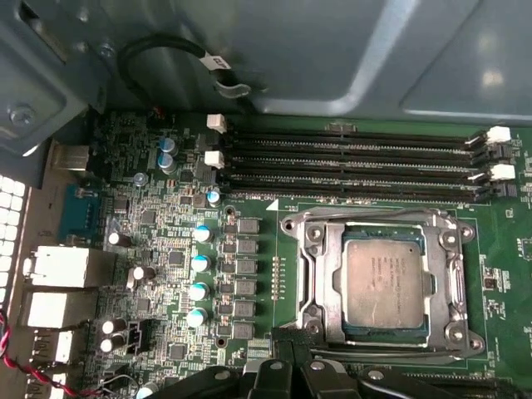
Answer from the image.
1. In this picture, how far from the camera is the thin silvery metal cpu cover at pixel x=334, y=287? Roughly is fine.
Looks like 6 inches.
2. Estimate how far from the lens the small square silver-grey cpu at pixel x=385, y=285 is. Roughly is fine.
Maybe 6 inches.
3. Let me know the depth of the green motherboard at pixel x=166, y=249. Roughly is fine.
Somewhere near 7 inches.
